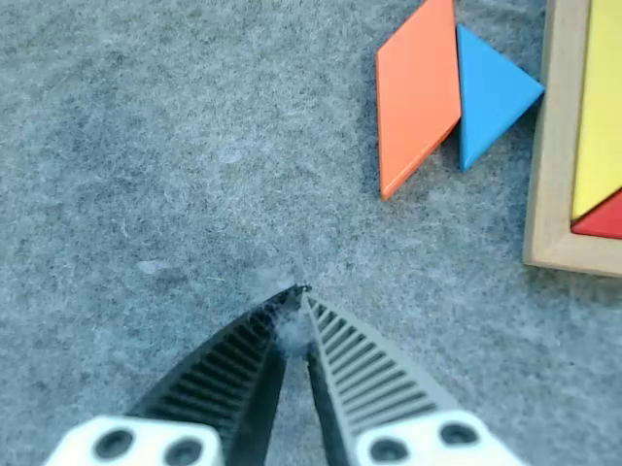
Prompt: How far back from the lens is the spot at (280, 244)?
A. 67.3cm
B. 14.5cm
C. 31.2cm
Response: B

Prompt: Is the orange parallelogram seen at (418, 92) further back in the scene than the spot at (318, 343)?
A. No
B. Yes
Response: B

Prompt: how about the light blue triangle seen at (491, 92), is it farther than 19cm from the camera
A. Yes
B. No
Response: B

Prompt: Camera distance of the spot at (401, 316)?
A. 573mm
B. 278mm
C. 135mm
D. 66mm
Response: C

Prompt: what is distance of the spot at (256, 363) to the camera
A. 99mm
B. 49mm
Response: A

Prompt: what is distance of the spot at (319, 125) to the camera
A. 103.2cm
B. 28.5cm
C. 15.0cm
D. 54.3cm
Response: C

